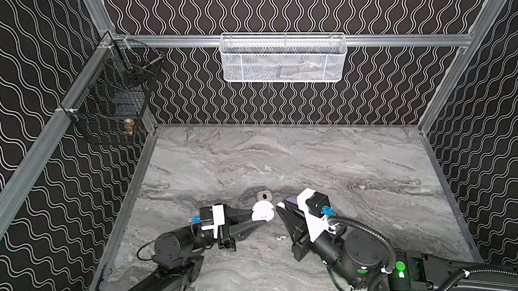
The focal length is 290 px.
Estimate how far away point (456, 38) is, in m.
0.954
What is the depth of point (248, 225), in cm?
60.8
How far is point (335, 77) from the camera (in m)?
0.923
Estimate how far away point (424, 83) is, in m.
1.097
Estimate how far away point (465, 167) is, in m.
0.983
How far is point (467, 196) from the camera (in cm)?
98.5
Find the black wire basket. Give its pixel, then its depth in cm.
(107, 105), 95.2 cm
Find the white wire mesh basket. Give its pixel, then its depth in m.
(246, 58), 1.039 m
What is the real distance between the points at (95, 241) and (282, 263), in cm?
58.2
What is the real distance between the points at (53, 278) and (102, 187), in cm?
29.4
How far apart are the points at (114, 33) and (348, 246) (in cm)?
95.9
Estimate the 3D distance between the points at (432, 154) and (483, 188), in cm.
31.7
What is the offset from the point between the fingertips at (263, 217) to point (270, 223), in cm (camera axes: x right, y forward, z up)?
1.5, 0.2, -1.4
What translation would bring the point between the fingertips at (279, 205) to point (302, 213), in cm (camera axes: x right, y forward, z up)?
3.7, -9.8, 0.5
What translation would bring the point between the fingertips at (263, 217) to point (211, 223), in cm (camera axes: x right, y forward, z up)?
-9.8, -7.4, 0.5
